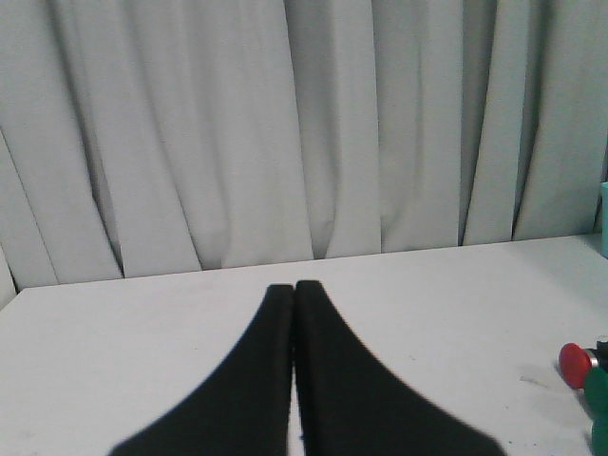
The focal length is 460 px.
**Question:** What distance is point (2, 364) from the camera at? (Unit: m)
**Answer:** 0.493 m

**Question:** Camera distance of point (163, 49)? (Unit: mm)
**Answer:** 555 mm

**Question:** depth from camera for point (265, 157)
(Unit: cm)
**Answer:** 61.3 cm

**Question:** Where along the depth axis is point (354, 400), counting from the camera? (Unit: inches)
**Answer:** 2.7 in

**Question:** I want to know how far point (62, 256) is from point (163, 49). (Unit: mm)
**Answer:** 313 mm

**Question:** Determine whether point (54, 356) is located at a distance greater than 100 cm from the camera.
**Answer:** nope

